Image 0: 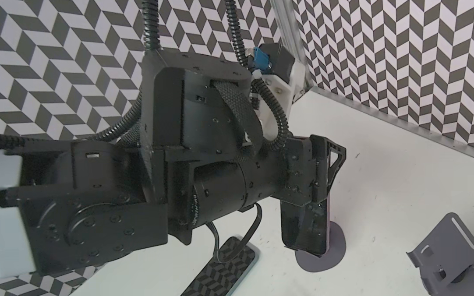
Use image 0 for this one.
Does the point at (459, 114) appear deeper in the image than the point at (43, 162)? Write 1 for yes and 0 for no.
1
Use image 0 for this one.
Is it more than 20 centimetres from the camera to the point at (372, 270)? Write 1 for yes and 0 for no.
1
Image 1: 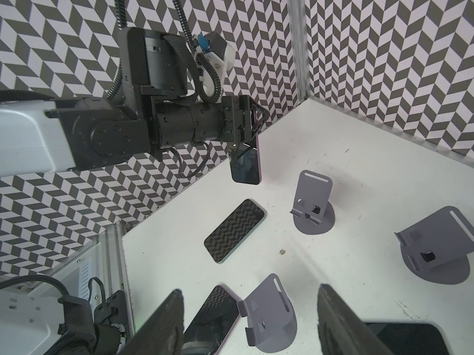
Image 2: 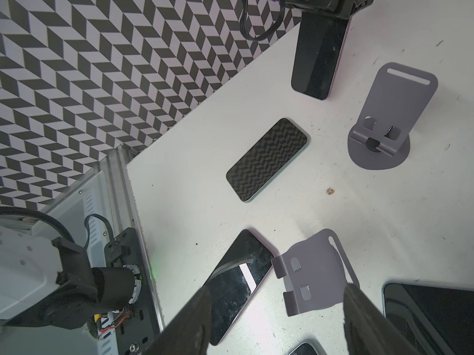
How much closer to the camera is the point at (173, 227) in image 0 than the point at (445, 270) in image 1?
6.9 centimetres.
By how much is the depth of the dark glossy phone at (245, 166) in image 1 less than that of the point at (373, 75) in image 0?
15.3 centimetres.
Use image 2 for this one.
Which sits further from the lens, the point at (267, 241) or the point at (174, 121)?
The point at (174, 121).
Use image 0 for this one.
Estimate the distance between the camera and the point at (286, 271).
43.1 centimetres.
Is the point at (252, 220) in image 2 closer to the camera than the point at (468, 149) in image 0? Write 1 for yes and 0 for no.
1
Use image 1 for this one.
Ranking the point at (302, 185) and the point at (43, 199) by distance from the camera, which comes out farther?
The point at (43, 199).
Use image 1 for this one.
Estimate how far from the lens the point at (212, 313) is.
36.6 centimetres.
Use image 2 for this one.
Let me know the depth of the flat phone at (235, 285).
29.4 centimetres.
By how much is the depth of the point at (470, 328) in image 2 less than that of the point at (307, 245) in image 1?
21.8 centimetres.
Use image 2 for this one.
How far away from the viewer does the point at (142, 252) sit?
40.2 centimetres.
